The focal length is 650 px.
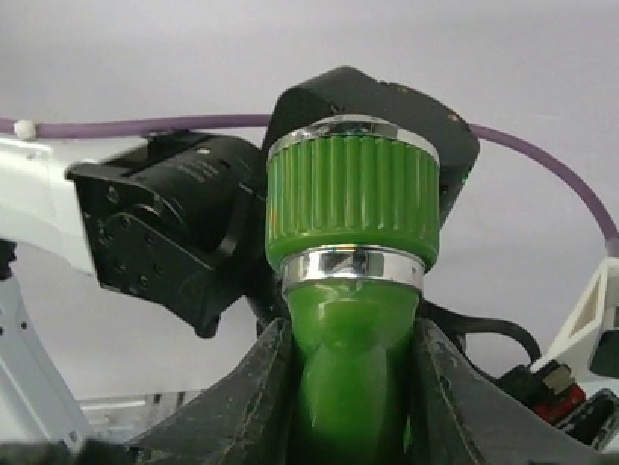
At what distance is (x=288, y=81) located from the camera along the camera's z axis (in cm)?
66.9

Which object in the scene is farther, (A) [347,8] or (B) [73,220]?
(A) [347,8]

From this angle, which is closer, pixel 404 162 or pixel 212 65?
pixel 404 162

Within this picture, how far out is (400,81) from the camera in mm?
669

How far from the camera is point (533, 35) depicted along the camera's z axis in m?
0.65

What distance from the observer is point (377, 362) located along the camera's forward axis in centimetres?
11.7

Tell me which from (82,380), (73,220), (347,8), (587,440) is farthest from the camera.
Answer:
(82,380)

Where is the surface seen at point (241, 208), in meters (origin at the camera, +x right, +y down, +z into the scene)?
(-0.026, -0.009, 0.258)

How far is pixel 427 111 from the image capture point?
223 mm

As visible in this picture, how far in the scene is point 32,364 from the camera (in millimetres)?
456

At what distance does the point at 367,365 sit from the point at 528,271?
0.70m

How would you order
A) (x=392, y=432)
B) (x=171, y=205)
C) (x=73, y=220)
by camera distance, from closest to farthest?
(x=392, y=432) < (x=171, y=205) < (x=73, y=220)

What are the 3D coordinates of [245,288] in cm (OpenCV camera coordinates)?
(-2.6, 2.4, 27.5)

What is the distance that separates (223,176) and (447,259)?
52.1 cm

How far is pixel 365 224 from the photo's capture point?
0.12 meters

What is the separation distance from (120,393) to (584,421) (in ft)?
2.42

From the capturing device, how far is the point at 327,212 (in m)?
0.12

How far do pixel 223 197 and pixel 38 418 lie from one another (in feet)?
0.88

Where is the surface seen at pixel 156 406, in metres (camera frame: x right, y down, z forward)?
(-0.189, 0.217, 0.818)

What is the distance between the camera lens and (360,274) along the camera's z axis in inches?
4.81

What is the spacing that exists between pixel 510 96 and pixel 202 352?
1.547 feet

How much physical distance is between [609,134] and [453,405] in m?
0.69
